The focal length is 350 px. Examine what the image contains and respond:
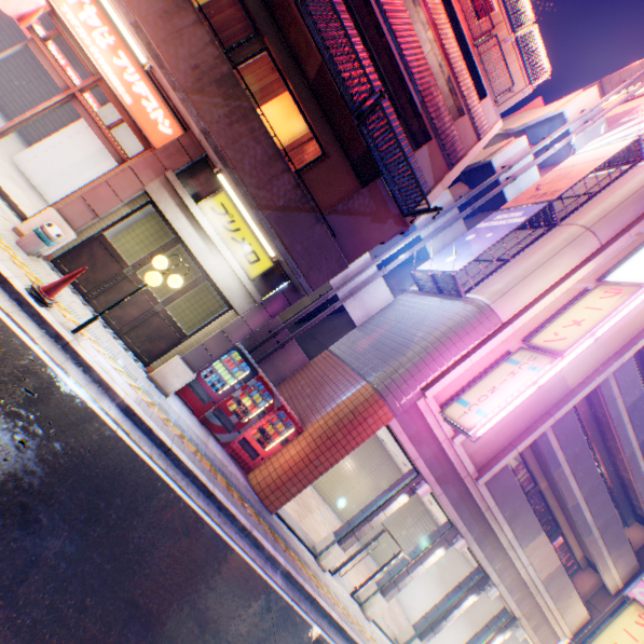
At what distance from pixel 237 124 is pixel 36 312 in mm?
5153

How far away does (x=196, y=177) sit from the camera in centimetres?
807

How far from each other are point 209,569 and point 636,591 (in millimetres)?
29802

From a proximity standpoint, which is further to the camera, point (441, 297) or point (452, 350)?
point (441, 297)

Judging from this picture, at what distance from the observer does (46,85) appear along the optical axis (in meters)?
12.0

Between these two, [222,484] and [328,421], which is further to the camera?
[328,421]

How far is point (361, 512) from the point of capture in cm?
1122

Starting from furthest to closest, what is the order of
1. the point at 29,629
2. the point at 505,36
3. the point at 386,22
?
the point at 505,36 > the point at 386,22 > the point at 29,629

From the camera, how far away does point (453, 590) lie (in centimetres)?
1305

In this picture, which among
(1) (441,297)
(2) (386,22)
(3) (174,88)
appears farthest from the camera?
(1) (441,297)

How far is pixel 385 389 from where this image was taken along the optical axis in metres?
10.3

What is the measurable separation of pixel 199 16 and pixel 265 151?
2.56 metres

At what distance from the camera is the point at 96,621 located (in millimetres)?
3561

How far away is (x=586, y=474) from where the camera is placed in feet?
42.5

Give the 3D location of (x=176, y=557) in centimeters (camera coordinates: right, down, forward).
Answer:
(-226, 365, 532)

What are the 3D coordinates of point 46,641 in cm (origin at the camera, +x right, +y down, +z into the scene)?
(-245, 285, 306)

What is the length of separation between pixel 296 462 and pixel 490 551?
341 inches

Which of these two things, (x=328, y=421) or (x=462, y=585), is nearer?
(x=328, y=421)

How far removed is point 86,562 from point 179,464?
3233 mm

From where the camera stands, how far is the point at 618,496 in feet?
52.2

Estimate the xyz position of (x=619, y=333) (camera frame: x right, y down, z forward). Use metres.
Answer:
(10.86, 0.44, 12.45)

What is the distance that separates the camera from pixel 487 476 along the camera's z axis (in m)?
11.4

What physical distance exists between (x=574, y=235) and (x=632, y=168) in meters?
4.56
